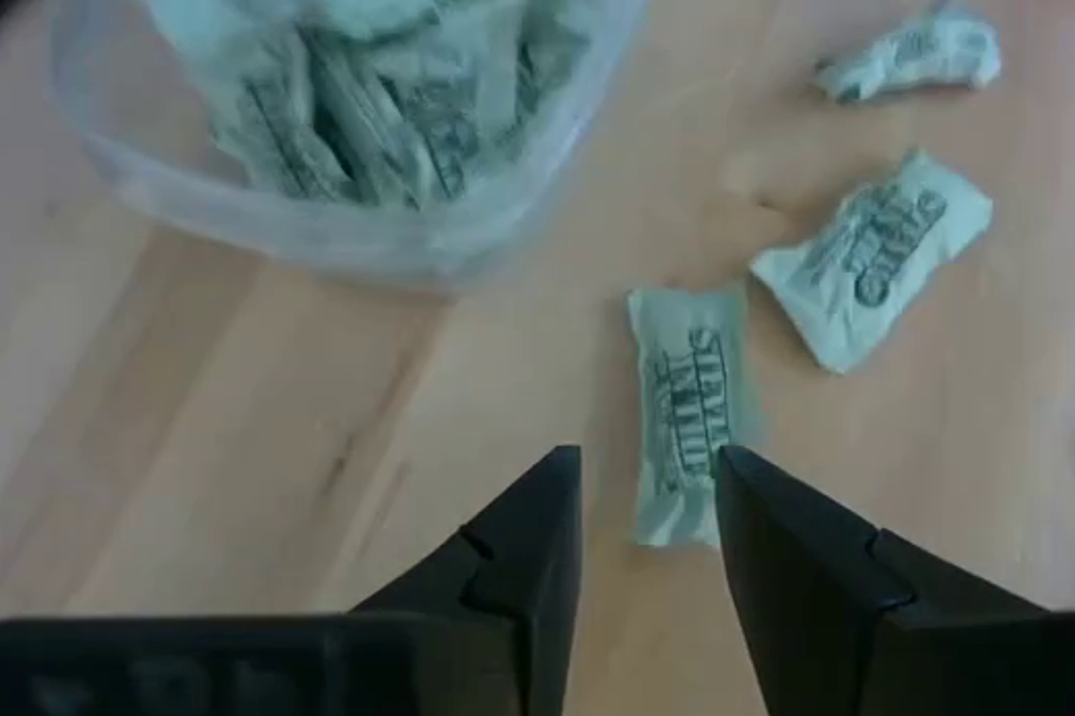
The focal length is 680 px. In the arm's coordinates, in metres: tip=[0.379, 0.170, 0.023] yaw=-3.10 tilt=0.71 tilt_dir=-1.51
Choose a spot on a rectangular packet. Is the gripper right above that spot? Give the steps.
Rectangular packet: pixel (844, 279)
Where the gripper would land: (655, 505)
Error right in the image ≈ 0.044 m
Error up in the image ≈ 0.049 m
Image right, in the arm's axes = (cos(yaw), sin(yaw)) = (cos(-3.10), sin(-3.10)) = (-0.999, -0.042)
Image up, in the arm's axes = (-sin(yaw), cos(yaw)) = (0.042, -0.999)
Move = error right * image right + error up * image up = 0.044 * (-0.999, -0.042) + 0.049 * (0.042, -0.999) = (-0.042, -0.051) m
Target = tip + move = (0.379, 0.170) + (-0.042, -0.051) = (0.337, 0.119) m
Length of the move = sqrt((-0.042)^2 + (-0.051)^2) = 0.066 m
Lined up (within 0.02 m)? 0.066 >= 0.02, so no
